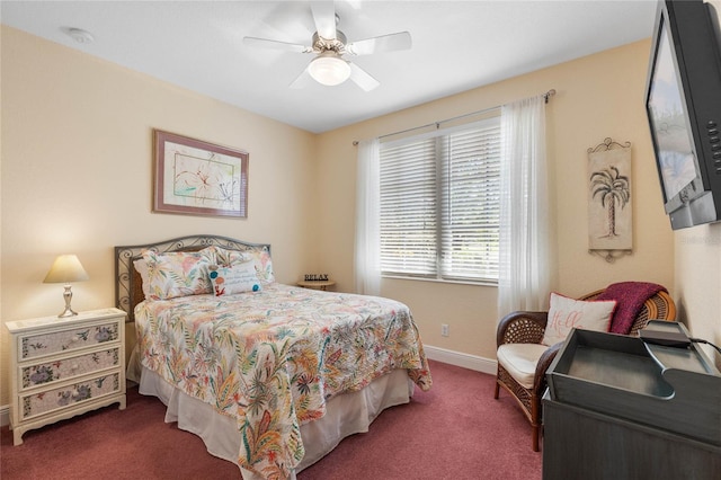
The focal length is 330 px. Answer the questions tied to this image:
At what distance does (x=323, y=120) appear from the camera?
4.14m

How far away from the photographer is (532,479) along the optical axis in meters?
1.74

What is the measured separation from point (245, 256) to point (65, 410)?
1704mm

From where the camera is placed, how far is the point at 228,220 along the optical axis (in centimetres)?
368

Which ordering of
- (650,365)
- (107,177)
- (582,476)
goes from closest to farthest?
(582,476) < (650,365) < (107,177)

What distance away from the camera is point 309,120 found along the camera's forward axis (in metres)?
4.14

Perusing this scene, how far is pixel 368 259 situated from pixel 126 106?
111 inches

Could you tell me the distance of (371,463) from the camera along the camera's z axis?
187 centimetres

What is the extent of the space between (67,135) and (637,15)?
4.22 meters

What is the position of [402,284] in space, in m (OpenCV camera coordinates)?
(0.49, 0.52, 3.81)

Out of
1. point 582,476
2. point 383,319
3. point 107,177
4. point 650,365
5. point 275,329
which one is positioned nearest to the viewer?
point 582,476

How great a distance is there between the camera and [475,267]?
3.29 metres

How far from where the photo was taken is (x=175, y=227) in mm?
3244

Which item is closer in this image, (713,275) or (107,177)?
(713,275)

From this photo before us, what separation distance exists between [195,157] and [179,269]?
123 cm

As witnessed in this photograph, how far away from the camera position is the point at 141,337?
2.64m

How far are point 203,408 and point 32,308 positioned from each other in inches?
61.8

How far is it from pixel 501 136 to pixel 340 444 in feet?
9.33

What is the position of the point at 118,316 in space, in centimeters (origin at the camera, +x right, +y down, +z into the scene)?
(-182, 57, 247)

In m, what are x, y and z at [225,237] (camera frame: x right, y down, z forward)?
(-1.49, -0.03, 3.64)

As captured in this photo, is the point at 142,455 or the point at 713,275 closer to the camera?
the point at 713,275

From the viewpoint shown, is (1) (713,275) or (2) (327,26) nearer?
(1) (713,275)

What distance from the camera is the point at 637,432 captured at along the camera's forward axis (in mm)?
762
